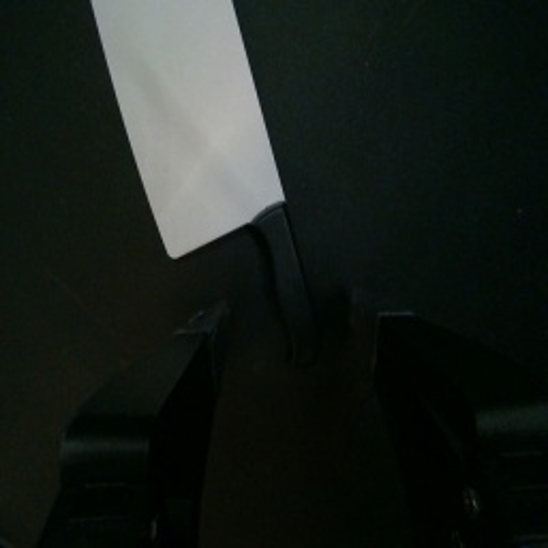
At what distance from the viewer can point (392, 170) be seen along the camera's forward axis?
13.3 cm

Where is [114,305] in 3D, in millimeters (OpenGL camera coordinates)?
(-67, -10, -138)

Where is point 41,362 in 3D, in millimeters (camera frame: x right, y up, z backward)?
(-100, -29, -142)

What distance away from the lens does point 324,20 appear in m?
0.12

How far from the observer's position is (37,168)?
12.9cm

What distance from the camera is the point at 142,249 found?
0.14 meters

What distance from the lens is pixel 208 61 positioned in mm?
124

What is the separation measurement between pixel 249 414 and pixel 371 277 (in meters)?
0.07

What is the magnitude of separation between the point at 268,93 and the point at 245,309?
6.4cm

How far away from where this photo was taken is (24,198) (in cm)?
13.1

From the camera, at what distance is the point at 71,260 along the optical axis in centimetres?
13.5

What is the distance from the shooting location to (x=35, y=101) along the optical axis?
0.13m

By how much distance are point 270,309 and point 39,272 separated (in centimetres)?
9.5

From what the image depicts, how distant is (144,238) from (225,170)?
0.04 meters

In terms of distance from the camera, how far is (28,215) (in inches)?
5.20

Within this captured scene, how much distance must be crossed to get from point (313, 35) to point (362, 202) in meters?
0.05

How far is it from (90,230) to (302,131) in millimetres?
89

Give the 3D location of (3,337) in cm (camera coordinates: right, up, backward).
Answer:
(-11.5, -2.0, -14.0)
